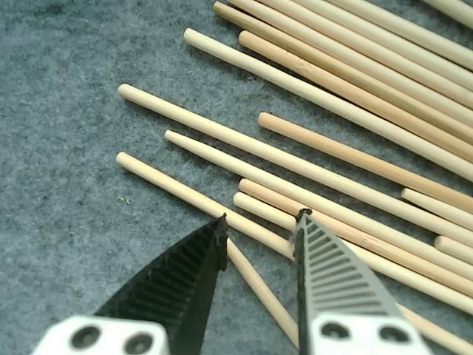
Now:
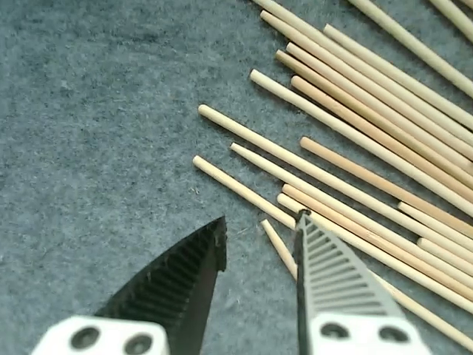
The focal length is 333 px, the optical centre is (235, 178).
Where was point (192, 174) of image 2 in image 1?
[120, 179]
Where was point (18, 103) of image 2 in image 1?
out of view
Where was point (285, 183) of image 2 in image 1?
[243, 178]
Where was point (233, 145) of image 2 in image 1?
[169, 134]
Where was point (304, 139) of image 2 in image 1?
[263, 115]
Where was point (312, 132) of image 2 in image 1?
[273, 105]
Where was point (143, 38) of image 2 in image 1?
[46, 10]
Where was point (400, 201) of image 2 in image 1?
[405, 187]
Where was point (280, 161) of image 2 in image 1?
[233, 149]
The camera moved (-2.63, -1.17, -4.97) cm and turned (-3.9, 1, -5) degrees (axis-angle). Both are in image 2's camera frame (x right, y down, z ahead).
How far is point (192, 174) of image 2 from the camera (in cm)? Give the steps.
Same point in image 1: (120, 179)
Lens distortion: small
Without the rotation = (120, 179) rotated by (3.9, -1, 5) degrees = (114, 146)
Shift in x = 114 - 192 = -78 px
Pixels from centre = 114 - 235 = -121 px
Depth = (focal length · move right - pixels from centre · move ahead) / shift = (333 · (-2.63) - (-121) · (-4.97)) / (-78) = (-875.79 - 601.37) / (-78) = -1477.16 / (-78) = 18.9 cm
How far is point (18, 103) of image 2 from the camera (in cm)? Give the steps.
Same point in image 1: out of view, so can't triangulate
Estimated depth ≈ 20.0 cm
